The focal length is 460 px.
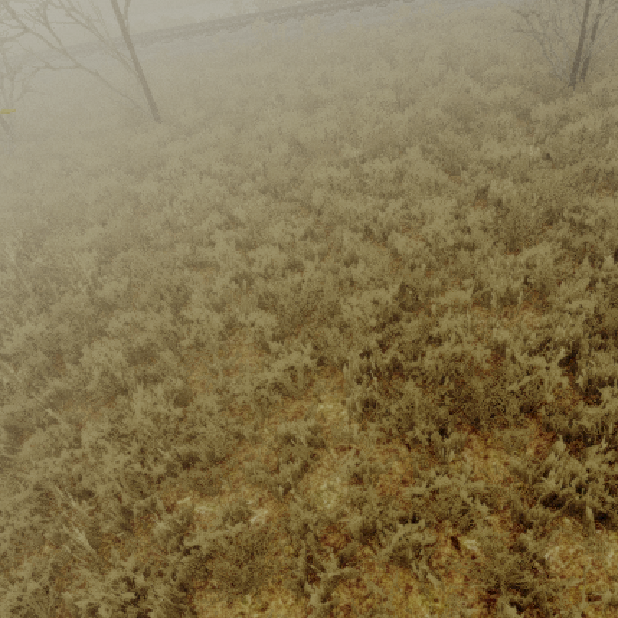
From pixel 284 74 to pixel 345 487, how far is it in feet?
42.3

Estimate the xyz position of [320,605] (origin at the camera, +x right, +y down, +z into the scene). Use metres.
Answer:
(0.09, 2.23, 3.25)

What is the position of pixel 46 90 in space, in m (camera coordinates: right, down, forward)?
(-10.02, -8.28, 19.29)

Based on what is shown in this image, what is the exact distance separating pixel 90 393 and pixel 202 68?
14375 millimetres

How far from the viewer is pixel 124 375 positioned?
18.8ft

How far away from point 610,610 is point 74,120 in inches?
685

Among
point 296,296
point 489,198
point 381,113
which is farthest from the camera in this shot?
point 381,113

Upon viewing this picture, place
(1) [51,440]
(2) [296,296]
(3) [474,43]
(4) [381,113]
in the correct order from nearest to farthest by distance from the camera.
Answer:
(1) [51,440]
(2) [296,296]
(4) [381,113]
(3) [474,43]

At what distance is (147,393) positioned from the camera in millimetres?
4808

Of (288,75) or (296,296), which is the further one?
(288,75)

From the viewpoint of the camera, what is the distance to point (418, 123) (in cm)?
923

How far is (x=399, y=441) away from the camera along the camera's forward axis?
446cm

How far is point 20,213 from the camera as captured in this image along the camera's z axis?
391 inches

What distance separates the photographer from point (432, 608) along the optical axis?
326 centimetres

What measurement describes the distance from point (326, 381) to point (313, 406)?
25.8 inches

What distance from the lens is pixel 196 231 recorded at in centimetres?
792

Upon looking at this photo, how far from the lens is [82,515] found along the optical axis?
424 centimetres

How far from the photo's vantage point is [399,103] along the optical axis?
11310mm

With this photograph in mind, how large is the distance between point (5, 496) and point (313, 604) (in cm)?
322

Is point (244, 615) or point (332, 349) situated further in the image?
point (332, 349)

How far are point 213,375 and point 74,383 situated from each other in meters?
1.59

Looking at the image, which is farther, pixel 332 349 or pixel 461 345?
pixel 332 349

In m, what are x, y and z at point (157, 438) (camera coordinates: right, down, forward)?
(-1.53, 1.34, 4.67)
